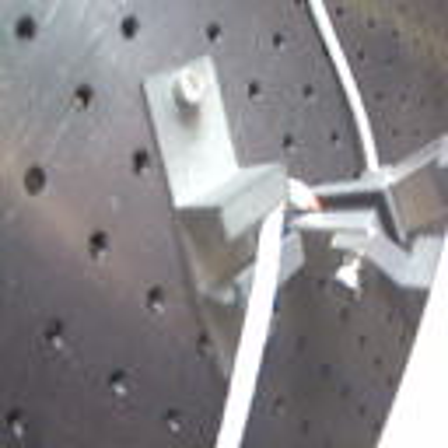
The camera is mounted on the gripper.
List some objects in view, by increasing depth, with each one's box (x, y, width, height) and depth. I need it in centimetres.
1. silver metal bracket: [144, 56, 160, 322], 10.1 cm
2. silver screw: [175, 66, 31, 42], 11.8 cm
3. white cable: [308, 0, 70, 172], 18.6 cm

